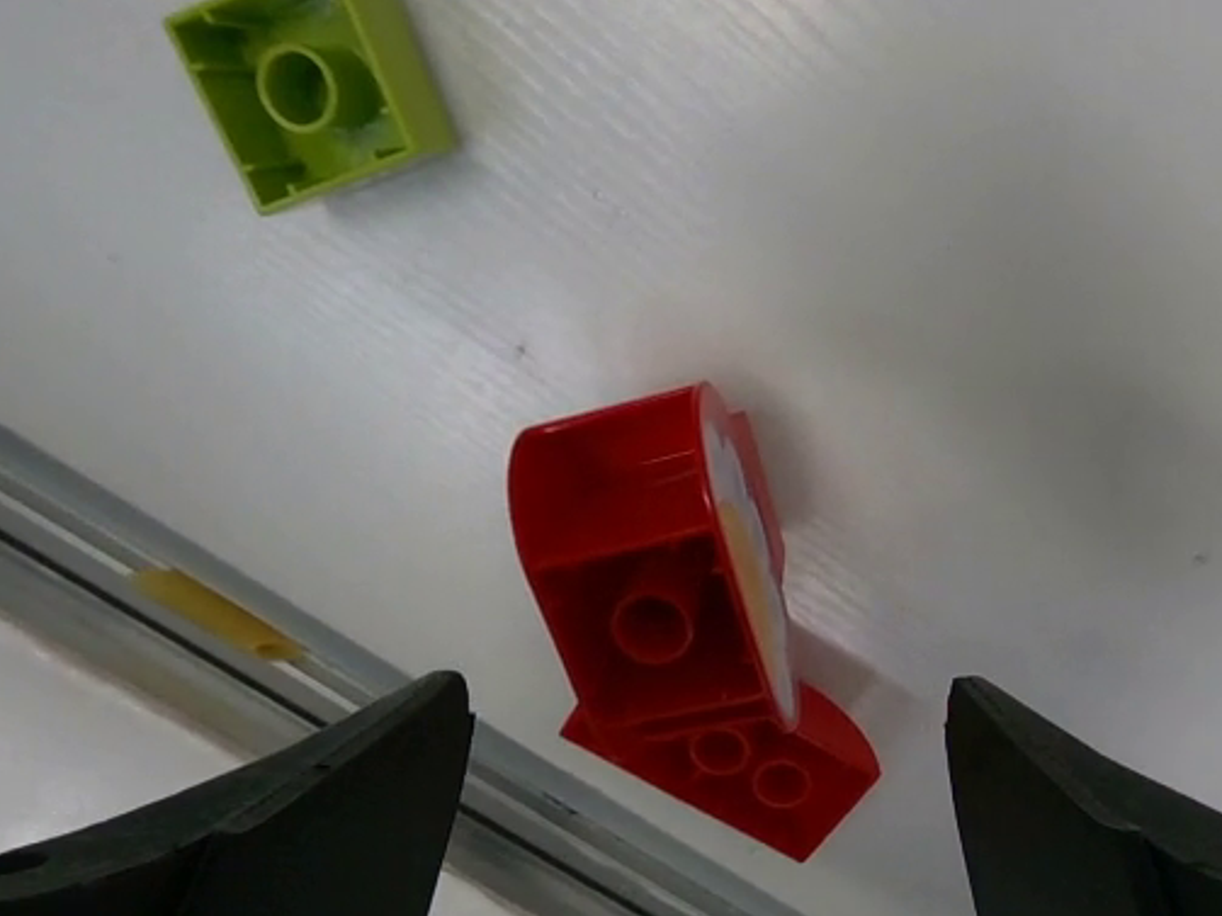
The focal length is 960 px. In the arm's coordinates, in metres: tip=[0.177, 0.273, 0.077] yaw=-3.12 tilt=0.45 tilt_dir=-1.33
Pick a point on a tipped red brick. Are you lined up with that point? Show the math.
Tipped red brick: at (647, 606)
Where the gripper would land: (708, 677)
Offset right in the picture ≈ -0.010 m
Offset up in the picture ≈ 0.009 m
Picture right, in the arm's axes = (cos(yaw), sin(yaw)) = (cos(-3.12), sin(-3.12)) = (-1.000, -0.022)
Picture up, in the arm's axes = (-sin(yaw), cos(yaw)) = (0.022, -1.000)
Move = offset right × picture right + offset up × picture up = -0.010 × (-1.000, -0.022) + 0.009 × (0.022, -1.000) = (0.010, -0.009) m
Goal = tip + move = (0.177, 0.273) + (0.010, -0.009) = (0.187, 0.264) m
Distance to move = √(0.010² + (-0.009)²) = 0.013 m
Lined up (within 0.02 m)? 0.013 < 0.02, so yes
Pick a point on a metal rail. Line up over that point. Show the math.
Metal rail: at (504, 815)
Where the gripper would land: (708, 677)
Offset right in the picture ≈ -0.064 m
Offset up in the picture ≈ -0.084 m
Picture right, in the arm's axes = (cos(yaw), sin(yaw)) = (cos(-3.12), sin(-3.12)) = (-1.000, -0.022)
Picture up, in the arm's axes = (-sin(yaw), cos(yaw)) = (0.022, -1.000)
Move = offset right × picture right + offset up × picture up = -0.064 × (-1.000, -0.022) + (-0.084) × (0.022, -1.000) = (0.062, 0.085) m
Goal = tip + move = (0.177, 0.273) + (0.062, 0.085) = (0.239, 0.358) m
Distance to move = √(0.062² + 0.085²) = 0.105 m
Already lined up (within 0.02 m)? 0.105 ≥ 0.02, so no
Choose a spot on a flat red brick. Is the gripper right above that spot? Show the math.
Flat red brick: at (754, 771)
Where the gripper would land: (708, 677)
Offset right in the picture ≈ 0.004 m
Offset up in the picture ≈ -0.048 m
Picture right, in the arm's axes = (cos(yaw), sin(yaw)) = (cos(-3.12), sin(-3.12)) = (-1.000, -0.022)
Picture up, in the arm's axes = (-sin(yaw), cos(yaw)) = (0.022, -1.000)
Move = offset right × picture right + offset up × picture up = 0.004 × (-1.000, -0.022) + (-0.048) × (0.022, -1.000) = (-0.005, 0.048) m
Goal = tip + move = (0.177, 0.273) + (-0.005, 0.048) = (0.172, 0.321) m
Distance to move = √((-0.005)² + 0.048²) = 0.048 m
Lined up (within 0.02 m)? 0.048 ≥ 0.02, so no
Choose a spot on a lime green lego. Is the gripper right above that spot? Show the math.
Lime green lego: at (307, 83)
Where the gripper would land: (708, 677)
Offset right in the picture ≈ -0.073 m
Offset up in the picture ≈ 0.088 m
Picture right, in the arm's axes = (cos(yaw), sin(yaw)) = (cos(-3.12), sin(-3.12)) = (-1.000, -0.022)
Picture up, in the arm's axes = (-sin(yaw), cos(yaw)) = (0.022, -1.000)
Move = offset right × picture right + offset up × picture up = -0.073 × (-1.000, -0.022) + 0.088 × (0.022, -1.000) = (0.075, -0.086) m
Goal = tip + move = (0.177, 0.273) + (0.075, -0.086) = (0.252, 0.187) m
Distance to move = √(0.075² + (-0.086)²) = 0.114 m
Lined up (within 0.02 m)? 0.114 ≥ 0.02, so no
